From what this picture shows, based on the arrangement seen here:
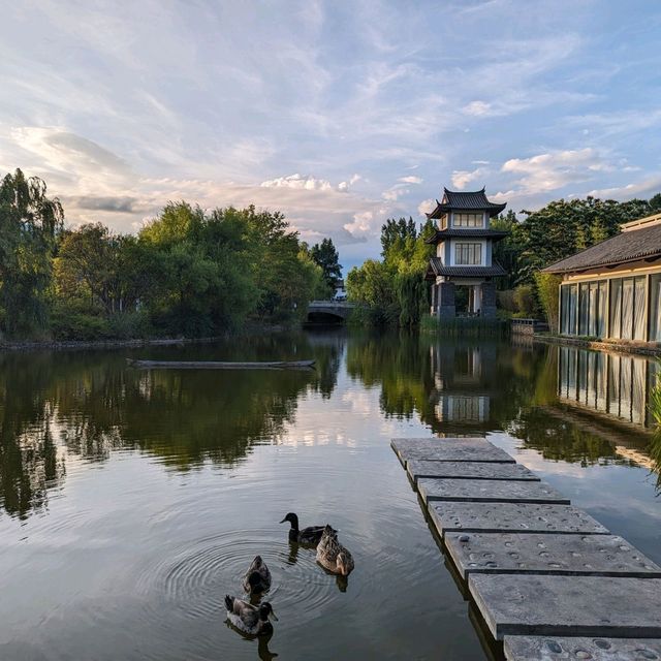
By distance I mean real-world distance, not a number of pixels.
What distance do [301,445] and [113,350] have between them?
22812 millimetres

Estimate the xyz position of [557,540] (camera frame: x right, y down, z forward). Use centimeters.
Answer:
(210, 194, 571)

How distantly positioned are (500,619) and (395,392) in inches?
479

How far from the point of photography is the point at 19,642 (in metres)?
4.37

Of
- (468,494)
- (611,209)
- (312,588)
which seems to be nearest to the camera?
(312,588)

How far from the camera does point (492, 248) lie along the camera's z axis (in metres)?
51.0

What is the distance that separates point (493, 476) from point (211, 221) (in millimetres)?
38013

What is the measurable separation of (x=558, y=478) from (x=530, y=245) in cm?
3948

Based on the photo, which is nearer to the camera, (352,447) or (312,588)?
(312,588)

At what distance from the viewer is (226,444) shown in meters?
10.3

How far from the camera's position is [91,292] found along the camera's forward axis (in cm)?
3681

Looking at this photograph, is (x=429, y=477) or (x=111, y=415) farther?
(x=111, y=415)

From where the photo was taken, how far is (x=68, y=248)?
3497 centimetres

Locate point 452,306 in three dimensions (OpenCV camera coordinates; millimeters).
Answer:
(9714, -1926, 49000)

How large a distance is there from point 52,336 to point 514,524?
30.3 m

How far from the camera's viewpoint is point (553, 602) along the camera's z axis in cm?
443

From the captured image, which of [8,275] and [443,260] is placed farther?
[443,260]

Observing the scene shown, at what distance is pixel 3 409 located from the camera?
1364 cm

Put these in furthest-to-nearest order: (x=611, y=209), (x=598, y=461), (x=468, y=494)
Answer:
(x=611, y=209) → (x=598, y=461) → (x=468, y=494)

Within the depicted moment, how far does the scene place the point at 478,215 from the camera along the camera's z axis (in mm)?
50312

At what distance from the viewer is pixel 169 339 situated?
3666 cm

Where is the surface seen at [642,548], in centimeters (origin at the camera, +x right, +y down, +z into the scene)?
(295, 206, 583)

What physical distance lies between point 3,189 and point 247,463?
24.9 meters
